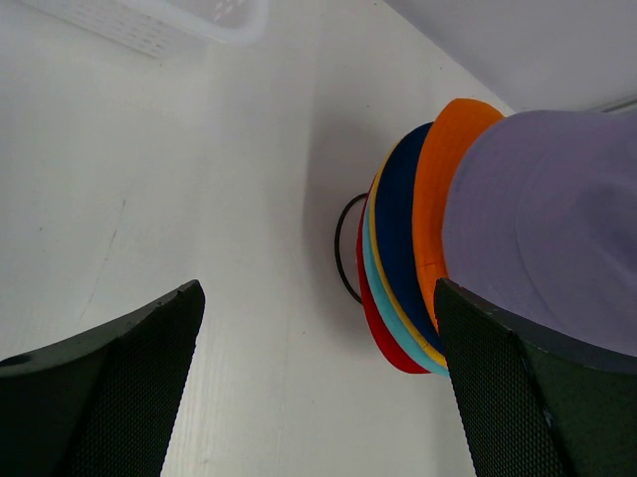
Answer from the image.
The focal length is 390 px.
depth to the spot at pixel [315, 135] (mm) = 431
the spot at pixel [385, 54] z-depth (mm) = 532
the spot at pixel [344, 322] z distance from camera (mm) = 425
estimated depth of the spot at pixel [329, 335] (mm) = 410
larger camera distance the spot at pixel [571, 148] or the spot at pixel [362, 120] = spot at pixel [362, 120]
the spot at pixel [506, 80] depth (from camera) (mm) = 739
